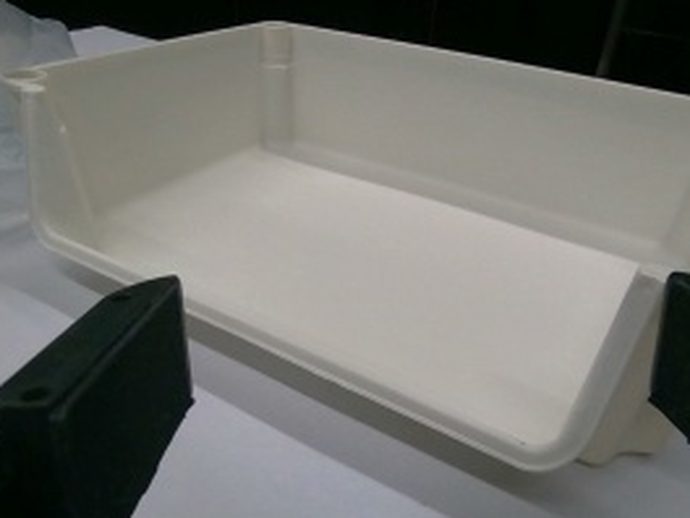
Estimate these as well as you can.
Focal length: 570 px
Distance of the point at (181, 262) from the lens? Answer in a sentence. The point at (181, 262) appears at a camera distance of 27.2 centimetres.
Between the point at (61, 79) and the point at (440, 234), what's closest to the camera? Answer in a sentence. In this photo, of the point at (61, 79) and the point at (440, 234), the one closer to the camera is the point at (61, 79).
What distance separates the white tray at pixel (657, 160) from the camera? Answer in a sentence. Looking through the camera, the white tray at pixel (657, 160) is about 28.5 centimetres away.
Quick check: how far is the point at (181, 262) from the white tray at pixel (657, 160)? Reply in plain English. Straight-line distance, the point at (181, 262) to the white tray at pixel (657, 160): 24.4 centimetres.
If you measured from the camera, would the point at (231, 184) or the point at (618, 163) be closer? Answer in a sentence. Of the two, the point at (231, 184) and the point at (618, 163), the one nearest the camera is the point at (618, 163).
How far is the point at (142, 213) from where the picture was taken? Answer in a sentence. The point at (142, 213) is at a depth of 30.9 centimetres.
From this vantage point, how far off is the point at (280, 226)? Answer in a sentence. Along the camera's viewing axis, the point at (280, 226) is 30.7 centimetres out.
